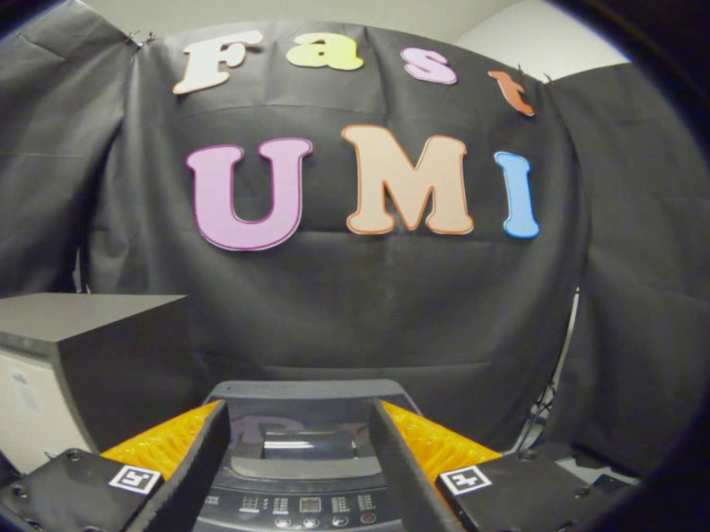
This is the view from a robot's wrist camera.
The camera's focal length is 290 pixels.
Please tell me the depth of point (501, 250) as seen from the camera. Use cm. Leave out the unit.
65.8
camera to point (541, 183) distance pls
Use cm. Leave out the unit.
70.4
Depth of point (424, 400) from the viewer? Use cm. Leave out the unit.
61.5
